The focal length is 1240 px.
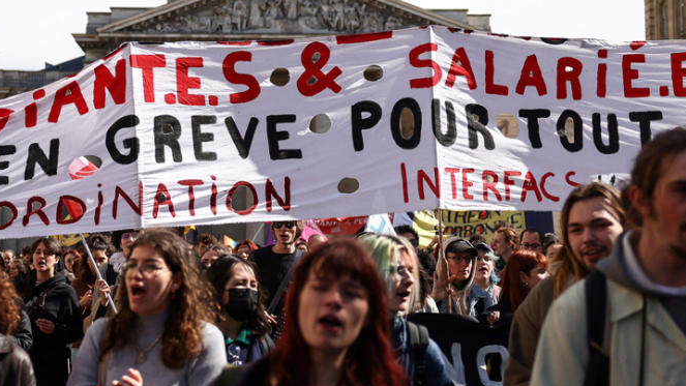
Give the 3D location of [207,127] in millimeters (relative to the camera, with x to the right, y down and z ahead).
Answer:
(-645, -311, 5888)

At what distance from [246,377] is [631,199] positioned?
1.01 m

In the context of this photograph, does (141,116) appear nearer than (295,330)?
No

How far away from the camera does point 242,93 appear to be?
5986 millimetres

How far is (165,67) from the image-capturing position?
5942 mm

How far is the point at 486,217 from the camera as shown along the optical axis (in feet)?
52.7

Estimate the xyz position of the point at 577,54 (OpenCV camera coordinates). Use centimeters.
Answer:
(117, -69, 616)

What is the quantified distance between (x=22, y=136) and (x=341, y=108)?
4.94 ft

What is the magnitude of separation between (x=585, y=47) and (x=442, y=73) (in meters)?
0.78

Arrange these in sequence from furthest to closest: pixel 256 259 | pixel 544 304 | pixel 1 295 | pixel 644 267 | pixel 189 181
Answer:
pixel 256 259, pixel 189 181, pixel 1 295, pixel 544 304, pixel 644 267

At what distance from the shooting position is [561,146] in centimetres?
600

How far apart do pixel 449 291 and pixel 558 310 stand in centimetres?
443

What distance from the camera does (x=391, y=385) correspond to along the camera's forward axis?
3.01m

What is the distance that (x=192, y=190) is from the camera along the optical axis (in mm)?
5743

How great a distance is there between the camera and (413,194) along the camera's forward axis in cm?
572

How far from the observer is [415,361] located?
3817 mm

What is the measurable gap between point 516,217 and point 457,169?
988cm

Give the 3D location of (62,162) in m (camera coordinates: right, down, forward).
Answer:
(-1.29, -0.14, 5.70)

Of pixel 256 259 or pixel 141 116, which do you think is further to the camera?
pixel 256 259

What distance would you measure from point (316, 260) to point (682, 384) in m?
0.98

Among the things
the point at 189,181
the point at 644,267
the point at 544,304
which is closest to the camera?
the point at 644,267

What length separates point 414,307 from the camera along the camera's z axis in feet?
15.3

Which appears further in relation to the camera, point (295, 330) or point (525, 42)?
point (525, 42)
